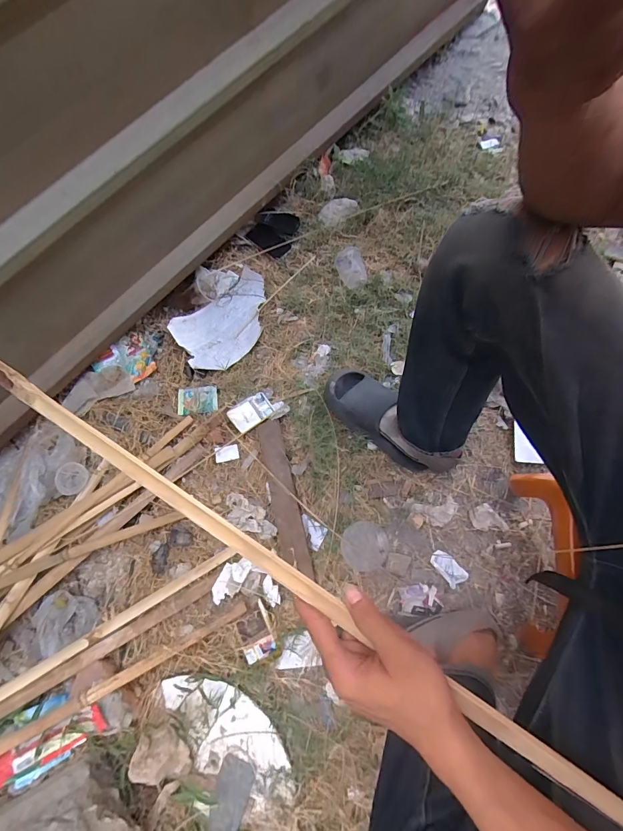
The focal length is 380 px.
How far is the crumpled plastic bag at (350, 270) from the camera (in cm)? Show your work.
Endpoints: (343, 249), (358, 288)
Physical span ≈ 10.6 cm
Apparent span = √((358 − 343)² + (288 − 249)²) = 42 px
Distance = focal length × physical span / apparent span = 380 × 10.6 / 42 = 95.9 cm
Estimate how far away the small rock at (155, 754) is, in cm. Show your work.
Endpoints: (129, 761), (191, 761)
Physical span ≈ 10.7 cm
Apparent span = 191 − 129 = 62 px
Distance = focal length × physical span / apparent span = 380 × 10.7 / 62 = 65.6 cm
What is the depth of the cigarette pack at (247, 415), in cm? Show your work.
Endpoints: (232, 424), (269, 400)
Physical span ≈ 10.1 cm
Apparent span = √((269 − 232)² + (424 − 400)²) = 44 px
Distance = focal length × physical span / apparent span = 380 × 10.1 / 44 = 87.2 cm
